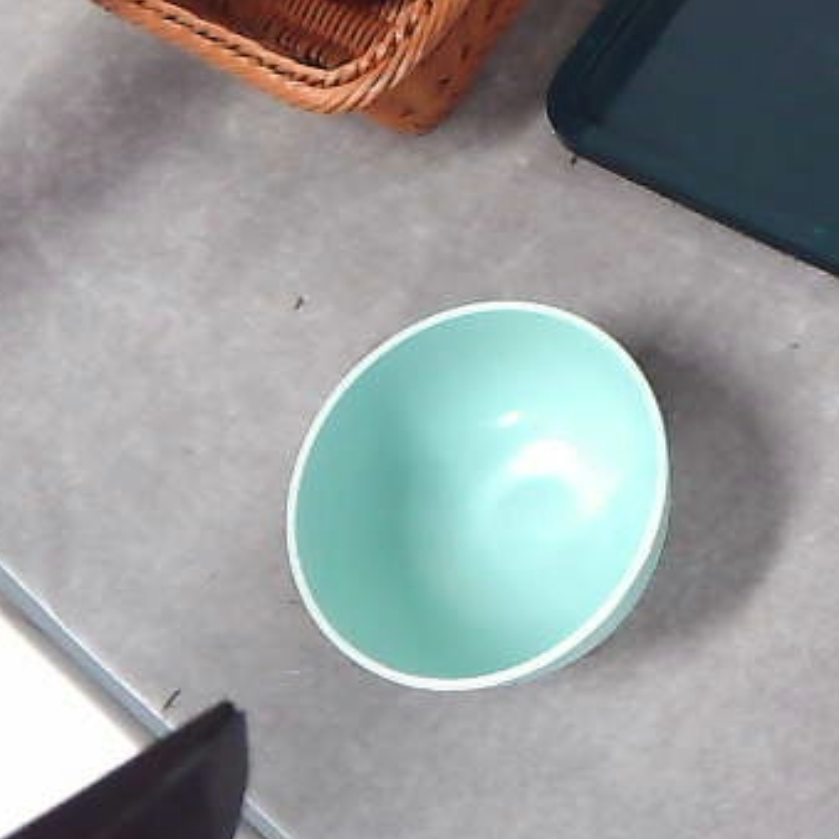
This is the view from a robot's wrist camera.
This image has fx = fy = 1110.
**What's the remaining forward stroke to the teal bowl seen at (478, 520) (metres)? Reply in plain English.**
The remaining forward travel before the fingers are even with the teal bowl seen at (478, 520) is 0.239 m.

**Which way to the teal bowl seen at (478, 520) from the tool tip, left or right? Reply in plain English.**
The lateral correction needed for the teal bowl seen at (478, 520) is to the left.

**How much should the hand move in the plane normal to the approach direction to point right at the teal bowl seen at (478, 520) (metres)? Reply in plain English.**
The sideways and vertical offset from the gripper's axis to the teal bowl seen at (478, 520) is 0.027 m to the left and 0.081 m down.

